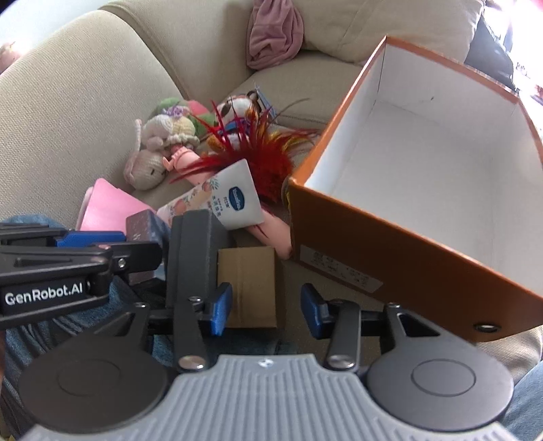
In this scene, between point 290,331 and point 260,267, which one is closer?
point 260,267

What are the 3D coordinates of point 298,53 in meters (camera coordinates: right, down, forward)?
(0.070, -0.394, 0.467)

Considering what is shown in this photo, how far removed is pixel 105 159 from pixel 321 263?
318 millimetres

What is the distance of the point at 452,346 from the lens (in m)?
0.05

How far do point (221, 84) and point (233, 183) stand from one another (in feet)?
1.12

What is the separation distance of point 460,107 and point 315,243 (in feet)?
1.03

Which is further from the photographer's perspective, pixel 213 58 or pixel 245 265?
pixel 213 58

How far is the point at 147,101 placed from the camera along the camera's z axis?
330mm

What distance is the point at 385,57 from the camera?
26.3 cm

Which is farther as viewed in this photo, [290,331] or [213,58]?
[213,58]

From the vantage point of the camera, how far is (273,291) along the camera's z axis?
17.3 centimetres

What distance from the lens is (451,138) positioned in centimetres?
28.6

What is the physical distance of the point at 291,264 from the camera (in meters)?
0.23

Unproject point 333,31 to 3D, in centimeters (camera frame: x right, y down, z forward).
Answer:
(13.5, -40.8, 39.3)

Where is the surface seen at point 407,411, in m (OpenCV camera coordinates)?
(0.030, 0.040, 0.038)

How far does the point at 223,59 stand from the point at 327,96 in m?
0.24

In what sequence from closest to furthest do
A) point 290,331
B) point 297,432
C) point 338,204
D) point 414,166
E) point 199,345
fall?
point 297,432, point 199,345, point 338,204, point 290,331, point 414,166

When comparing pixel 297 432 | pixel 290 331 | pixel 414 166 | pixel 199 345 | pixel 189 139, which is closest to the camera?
pixel 297 432

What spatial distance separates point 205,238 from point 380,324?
131 mm

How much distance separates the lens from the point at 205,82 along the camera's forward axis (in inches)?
16.37

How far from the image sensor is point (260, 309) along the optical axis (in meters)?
0.17

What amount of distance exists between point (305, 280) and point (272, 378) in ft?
0.57

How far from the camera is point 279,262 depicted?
0.21m
